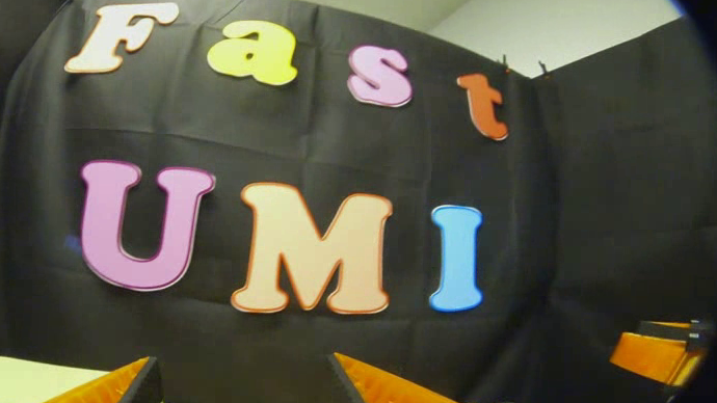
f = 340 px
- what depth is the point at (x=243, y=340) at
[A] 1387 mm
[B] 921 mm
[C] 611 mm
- C
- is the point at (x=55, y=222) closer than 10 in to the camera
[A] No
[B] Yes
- A
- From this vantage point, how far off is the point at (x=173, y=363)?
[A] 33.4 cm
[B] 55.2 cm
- B
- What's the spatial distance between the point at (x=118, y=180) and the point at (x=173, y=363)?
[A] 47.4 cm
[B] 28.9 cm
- A
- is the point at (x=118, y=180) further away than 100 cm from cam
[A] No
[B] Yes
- A
